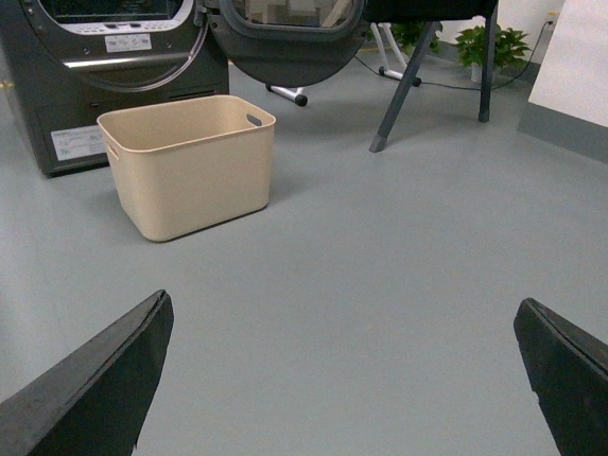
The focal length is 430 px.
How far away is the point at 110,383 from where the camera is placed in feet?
0.243

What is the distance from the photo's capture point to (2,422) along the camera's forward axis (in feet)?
0.198

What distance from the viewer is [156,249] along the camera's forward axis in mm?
979

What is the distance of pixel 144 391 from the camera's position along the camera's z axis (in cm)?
8.8

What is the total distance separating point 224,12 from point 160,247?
0.706 m

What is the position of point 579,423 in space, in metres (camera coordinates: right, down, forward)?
(0.053, 0.037, 0.080)

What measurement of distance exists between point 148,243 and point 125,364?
984mm

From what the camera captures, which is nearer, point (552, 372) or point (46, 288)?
point (552, 372)

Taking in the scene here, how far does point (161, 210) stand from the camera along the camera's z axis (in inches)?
37.89

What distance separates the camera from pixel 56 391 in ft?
0.217

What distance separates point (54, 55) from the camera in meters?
1.088

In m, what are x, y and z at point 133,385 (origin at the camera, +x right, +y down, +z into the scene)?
(-0.033, 0.031, 0.082)

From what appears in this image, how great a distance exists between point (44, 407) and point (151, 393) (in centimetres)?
3.0

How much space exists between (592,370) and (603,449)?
0.014 meters

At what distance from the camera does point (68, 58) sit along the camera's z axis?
1.098m

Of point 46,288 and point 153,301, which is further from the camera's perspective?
point 46,288

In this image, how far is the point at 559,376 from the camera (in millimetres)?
85

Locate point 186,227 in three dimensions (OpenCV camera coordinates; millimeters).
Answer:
(-282, -1, 1013)

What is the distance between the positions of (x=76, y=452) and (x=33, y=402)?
0.011 m
